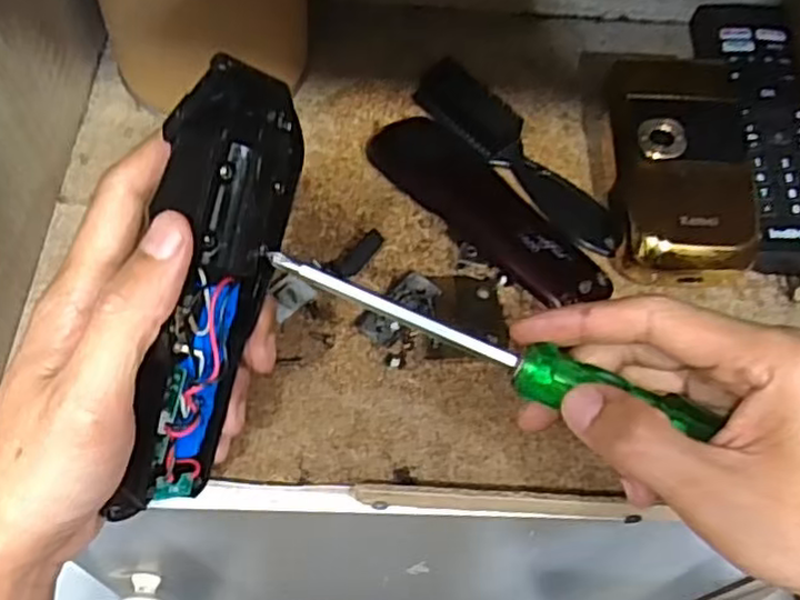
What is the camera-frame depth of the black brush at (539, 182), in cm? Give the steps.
Opposite edges: (424, 70), (620, 244)
Real size parallel to the image plane: about 13.5 cm
Size in pixels = sqrt((620 - 424)^2 + (244 - 70)^2) = 262 px
Focal length: about 750 px
Distance from the camera = focal length * real size / size in pixels = 750 * 13.5 / 262 = 38.6 cm
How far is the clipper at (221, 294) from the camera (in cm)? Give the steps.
Opposite edges: (221, 52), (140, 511)
Real size parallel to the image plane: about 17.1 cm
Size in pixels = sqrt((221 - 140)^2 + (511 - 52)^2) = 466 px
Distance from the camera = focal length * real size / size in pixels = 750 * 17.1 / 466 = 27.5 cm
